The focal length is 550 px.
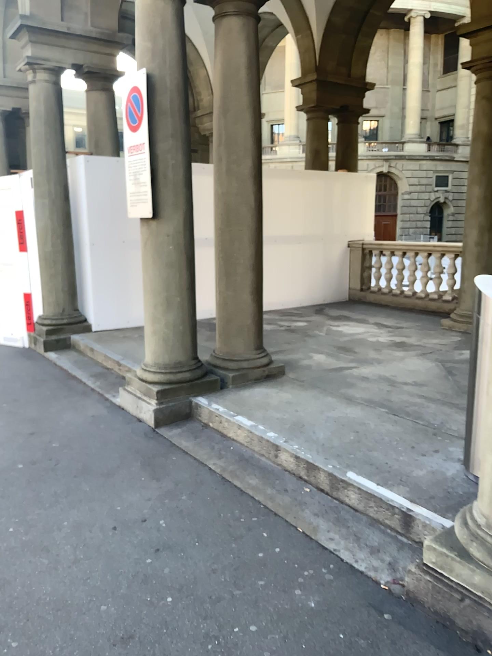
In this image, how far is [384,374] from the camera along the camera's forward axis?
15.5ft

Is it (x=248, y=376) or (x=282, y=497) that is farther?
(x=248, y=376)

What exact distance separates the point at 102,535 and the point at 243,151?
3060mm

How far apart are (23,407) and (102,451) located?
4.27 feet

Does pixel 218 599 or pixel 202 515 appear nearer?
pixel 218 599

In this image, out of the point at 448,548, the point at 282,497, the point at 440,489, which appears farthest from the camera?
the point at 282,497

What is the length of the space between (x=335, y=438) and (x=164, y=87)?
108 inches

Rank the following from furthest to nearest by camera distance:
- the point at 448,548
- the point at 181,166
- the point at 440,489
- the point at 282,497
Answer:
the point at 181,166, the point at 282,497, the point at 440,489, the point at 448,548

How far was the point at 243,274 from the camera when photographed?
4598 mm

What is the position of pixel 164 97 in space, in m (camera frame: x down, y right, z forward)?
(-1.63, -0.59, 3.99)

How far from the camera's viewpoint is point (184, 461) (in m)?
3.50

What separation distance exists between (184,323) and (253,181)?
1297mm

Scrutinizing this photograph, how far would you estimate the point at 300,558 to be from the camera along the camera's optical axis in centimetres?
247

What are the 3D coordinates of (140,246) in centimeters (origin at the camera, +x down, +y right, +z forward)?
(-58, -81, 427)

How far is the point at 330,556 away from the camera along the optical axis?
2482mm

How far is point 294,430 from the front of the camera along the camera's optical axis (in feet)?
11.8

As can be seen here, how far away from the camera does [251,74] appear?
172 inches

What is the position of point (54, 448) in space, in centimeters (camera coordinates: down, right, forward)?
(88, -132, 377)

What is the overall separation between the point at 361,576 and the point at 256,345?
2595 mm

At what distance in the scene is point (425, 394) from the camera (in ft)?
13.7

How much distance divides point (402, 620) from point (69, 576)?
140 cm

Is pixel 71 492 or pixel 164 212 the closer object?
pixel 71 492

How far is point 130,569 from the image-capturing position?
2.43 m
